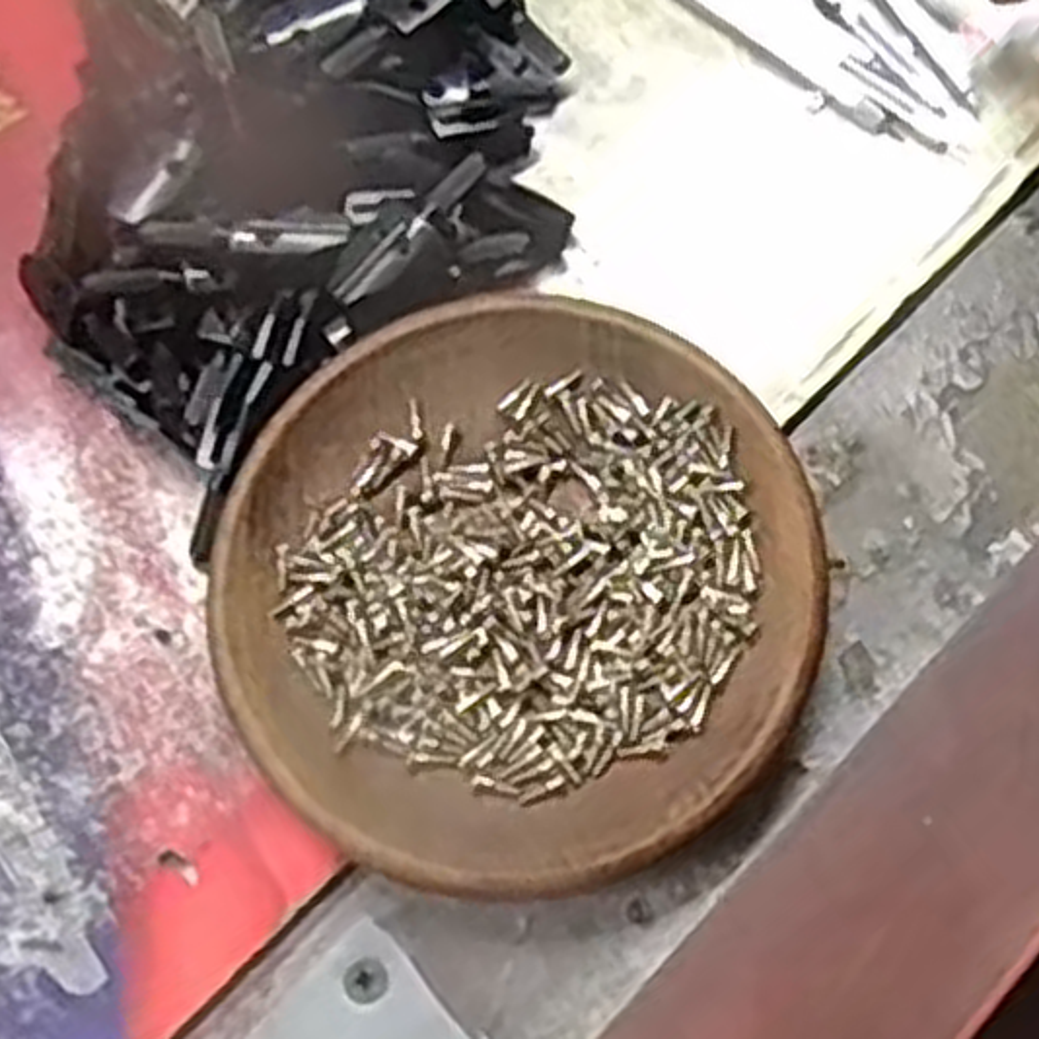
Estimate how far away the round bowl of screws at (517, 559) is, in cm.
27.7
